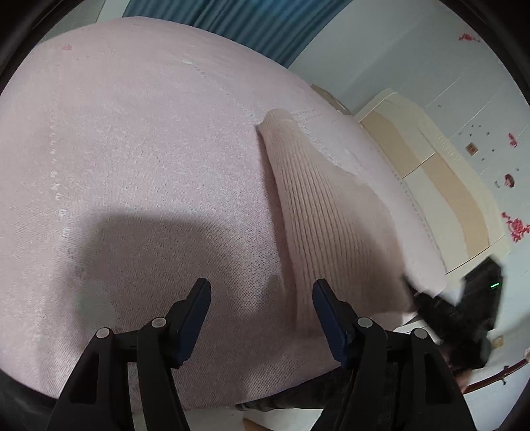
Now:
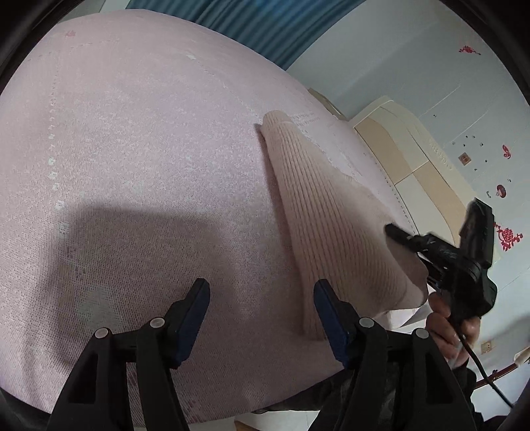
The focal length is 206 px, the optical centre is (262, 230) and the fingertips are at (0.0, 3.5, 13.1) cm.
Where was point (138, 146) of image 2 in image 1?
[132, 154]
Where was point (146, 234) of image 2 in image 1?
[140, 235]
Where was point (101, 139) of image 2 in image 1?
[98, 151]
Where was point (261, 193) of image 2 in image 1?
[253, 193]
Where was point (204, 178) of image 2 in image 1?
[195, 181]
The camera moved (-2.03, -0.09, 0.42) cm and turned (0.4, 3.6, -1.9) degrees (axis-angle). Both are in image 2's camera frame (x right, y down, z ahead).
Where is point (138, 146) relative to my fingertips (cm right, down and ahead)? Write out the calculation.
Match in image 1: (132, 154)
Lens distortion: too large to triangulate
Depth by eye: about 13.9 cm
Right of the camera: about -10.4 cm
Down from the camera: about -7.1 cm
Offset = (right, down, depth) - fingertips = (-10.4, -7.1, 13.9) - (0.0, 3.5, 13.1) = (-10.4, -10.6, 0.8) cm
Would the fingertips close on that exact spot? no
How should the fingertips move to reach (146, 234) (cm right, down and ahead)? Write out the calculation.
Match in image 1: (140, 235)
Lens distortion: too large to triangulate
Depth by eye: about 11.5 cm
Right of the camera: about -7.3 cm
Down from the camera: about 0.3 cm
Offset = (right, down, depth) - fingertips = (-7.3, 0.3, 11.5) - (0.0, 3.5, 13.1) = (-7.3, -3.2, -1.6) cm
Would the fingertips close on that exact spot? no
